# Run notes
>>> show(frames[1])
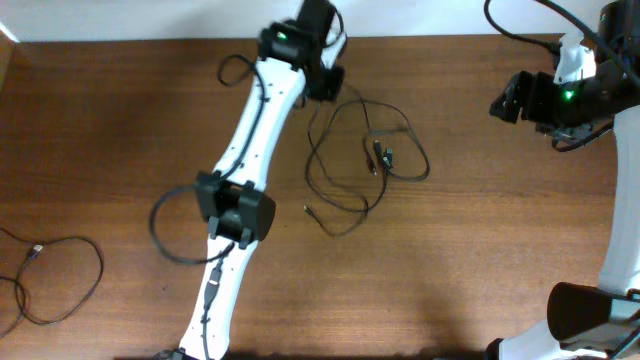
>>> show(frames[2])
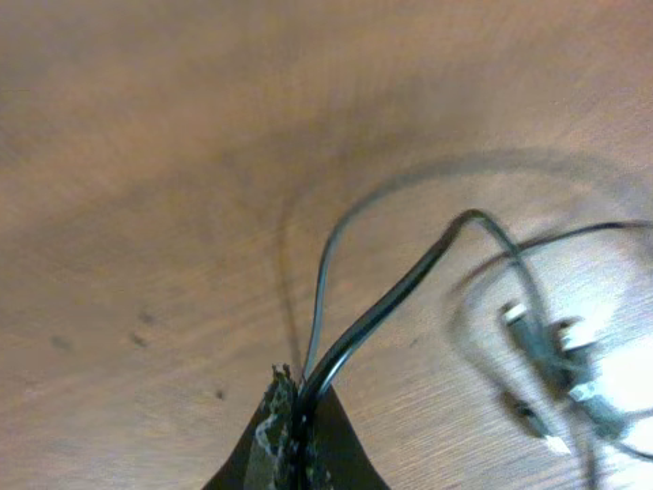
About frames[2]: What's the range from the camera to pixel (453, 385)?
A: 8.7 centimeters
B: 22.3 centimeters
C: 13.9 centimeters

B

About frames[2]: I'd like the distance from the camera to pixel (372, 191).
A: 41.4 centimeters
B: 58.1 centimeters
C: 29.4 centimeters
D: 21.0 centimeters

D

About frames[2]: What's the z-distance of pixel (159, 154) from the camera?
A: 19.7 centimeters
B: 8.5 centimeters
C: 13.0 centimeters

A

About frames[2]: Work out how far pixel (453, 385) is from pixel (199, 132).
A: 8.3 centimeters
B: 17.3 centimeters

B

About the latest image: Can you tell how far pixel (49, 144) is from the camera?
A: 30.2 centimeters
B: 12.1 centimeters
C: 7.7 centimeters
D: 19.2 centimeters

D

